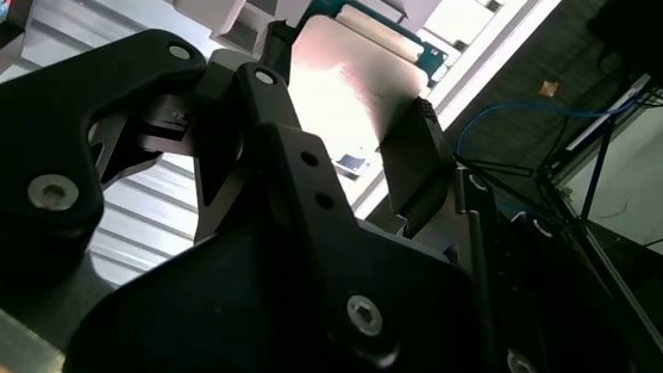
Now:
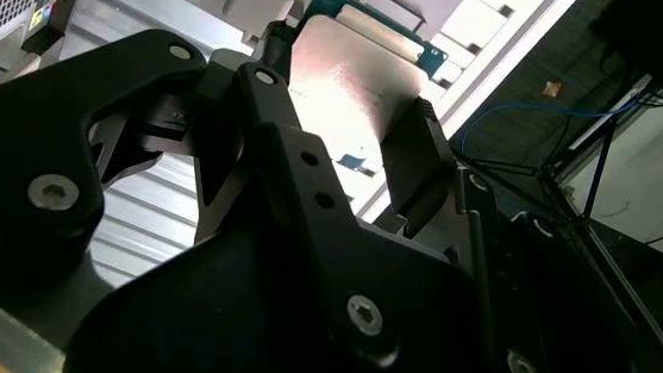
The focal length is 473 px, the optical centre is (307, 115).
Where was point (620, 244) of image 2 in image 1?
[618, 246]
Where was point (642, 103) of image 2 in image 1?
[640, 102]
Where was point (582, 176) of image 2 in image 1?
[580, 178]
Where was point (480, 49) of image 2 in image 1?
[466, 46]
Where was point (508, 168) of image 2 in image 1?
[505, 169]
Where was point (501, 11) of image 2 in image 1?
[488, 5]
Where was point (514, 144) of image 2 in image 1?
[511, 145]
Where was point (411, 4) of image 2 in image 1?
out of view
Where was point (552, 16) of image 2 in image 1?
[542, 10]
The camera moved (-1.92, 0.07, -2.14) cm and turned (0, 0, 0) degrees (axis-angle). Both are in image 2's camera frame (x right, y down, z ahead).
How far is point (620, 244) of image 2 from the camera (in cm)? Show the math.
Match in image 1: (618, 246)
Lens distortion: small
Without the rotation = (618, 246) rotated by (0, 0, 0) degrees = (618, 246)
Parallax in x = 618 - 620 = -2 px, too small to triangulate
Depth by eye ~ 149.4 cm
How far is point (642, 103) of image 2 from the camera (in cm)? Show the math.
Match in image 1: (640, 102)
Lens distortion: small
Without the rotation = (640, 102) rotated by (0, 0, 0) degrees = (640, 102)
Parallax in x = 640 - 642 = -2 px, too small to triangulate
Depth by eye ~ 108.4 cm
